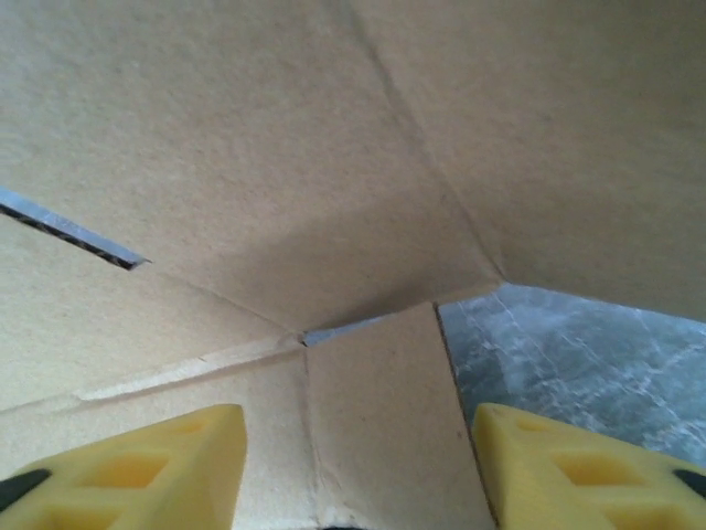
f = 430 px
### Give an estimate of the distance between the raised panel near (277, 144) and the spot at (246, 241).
0.026 m

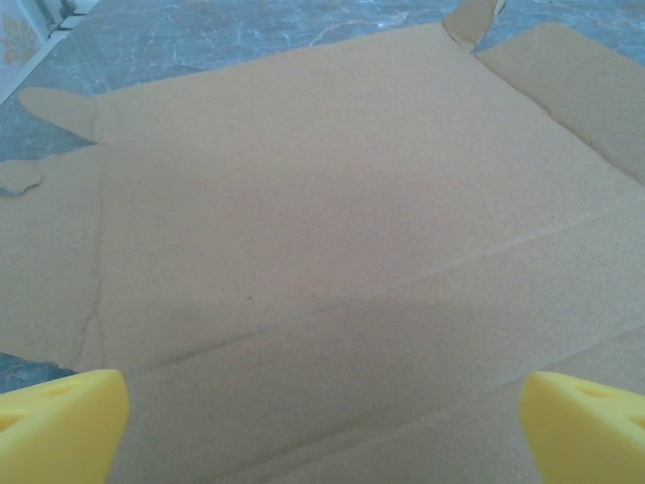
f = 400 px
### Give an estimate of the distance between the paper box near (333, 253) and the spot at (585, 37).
0.281 m

